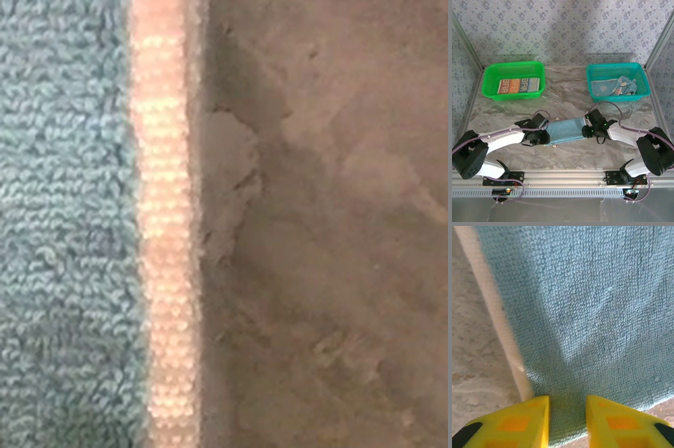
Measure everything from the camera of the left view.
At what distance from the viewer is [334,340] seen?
0.311 feet

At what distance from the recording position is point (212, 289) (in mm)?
96

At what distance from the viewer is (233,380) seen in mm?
96

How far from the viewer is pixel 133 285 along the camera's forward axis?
0.086 m

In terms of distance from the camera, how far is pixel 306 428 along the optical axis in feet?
0.311

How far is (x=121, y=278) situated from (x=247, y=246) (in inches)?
0.67

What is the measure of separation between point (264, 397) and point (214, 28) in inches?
1.72

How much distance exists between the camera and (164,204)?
86 mm

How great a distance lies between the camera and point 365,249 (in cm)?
9.5

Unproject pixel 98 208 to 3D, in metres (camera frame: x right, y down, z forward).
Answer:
(-0.014, -0.002, 0.086)

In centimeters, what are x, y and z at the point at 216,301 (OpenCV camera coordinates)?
(-0.1, 0.9, 9.6)

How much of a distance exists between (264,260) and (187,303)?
0.043 ft

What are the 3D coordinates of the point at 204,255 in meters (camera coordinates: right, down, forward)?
(-0.003, 0.004, 0.096)

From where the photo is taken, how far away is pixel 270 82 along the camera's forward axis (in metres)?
0.096

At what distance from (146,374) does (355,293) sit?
2.6 cm

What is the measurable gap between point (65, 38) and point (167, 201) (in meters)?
0.020

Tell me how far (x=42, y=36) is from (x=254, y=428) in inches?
1.99

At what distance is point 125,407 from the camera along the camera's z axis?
0.287 ft
